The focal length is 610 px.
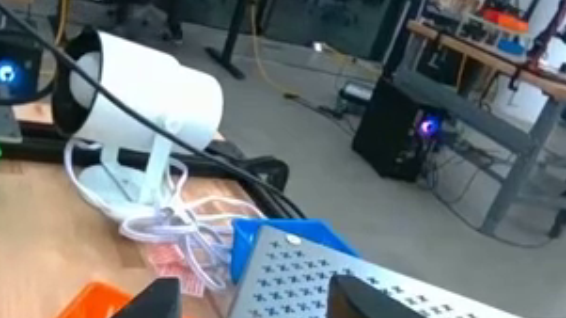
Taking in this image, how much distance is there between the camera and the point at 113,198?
0.64 meters

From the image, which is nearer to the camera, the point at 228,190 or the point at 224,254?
the point at 224,254

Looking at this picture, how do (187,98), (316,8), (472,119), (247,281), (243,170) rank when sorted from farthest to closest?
(316,8)
(472,119)
(243,170)
(187,98)
(247,281)

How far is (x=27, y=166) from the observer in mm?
660

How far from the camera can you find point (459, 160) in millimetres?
3894

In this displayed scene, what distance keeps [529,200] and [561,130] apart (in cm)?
48.5

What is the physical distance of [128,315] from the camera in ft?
0.28

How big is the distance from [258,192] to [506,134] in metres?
2.98

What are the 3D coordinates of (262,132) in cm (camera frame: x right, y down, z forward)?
(-13.8, -15.8, 381.6)

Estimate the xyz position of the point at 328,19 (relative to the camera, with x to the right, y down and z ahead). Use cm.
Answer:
(33.9, -109.9, 505.4)

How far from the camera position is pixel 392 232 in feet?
10.14

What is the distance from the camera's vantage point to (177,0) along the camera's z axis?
4.22m

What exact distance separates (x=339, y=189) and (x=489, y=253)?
83.0 cm

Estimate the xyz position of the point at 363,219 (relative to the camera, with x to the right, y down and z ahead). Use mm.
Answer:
(395, 305, 3123)

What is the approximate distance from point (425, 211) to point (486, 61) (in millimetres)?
850

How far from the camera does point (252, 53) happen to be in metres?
5.39

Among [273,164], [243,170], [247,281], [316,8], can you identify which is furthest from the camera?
[316,8]

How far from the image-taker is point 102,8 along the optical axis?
4.14 m

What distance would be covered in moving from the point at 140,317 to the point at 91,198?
21.08 inches

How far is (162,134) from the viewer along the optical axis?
0.59 meters

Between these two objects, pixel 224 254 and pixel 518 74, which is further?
pixel 518 74

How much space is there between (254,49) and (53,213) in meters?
4.84

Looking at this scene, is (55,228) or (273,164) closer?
(55,228)
